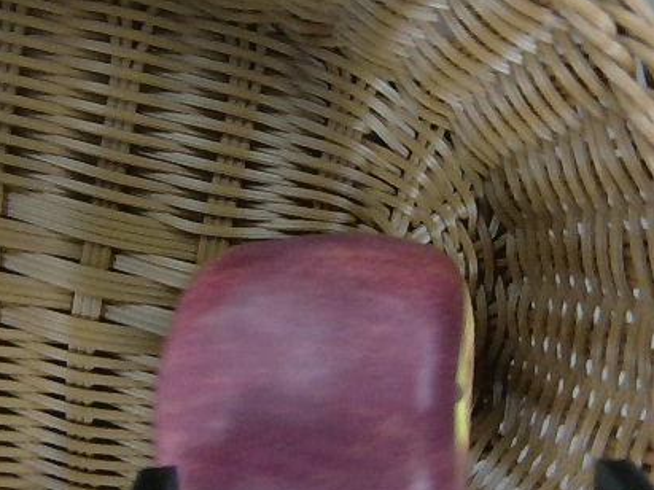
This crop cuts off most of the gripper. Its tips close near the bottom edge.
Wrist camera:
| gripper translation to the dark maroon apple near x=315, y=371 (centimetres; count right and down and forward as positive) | -1.4, -2.5, 0.0 |
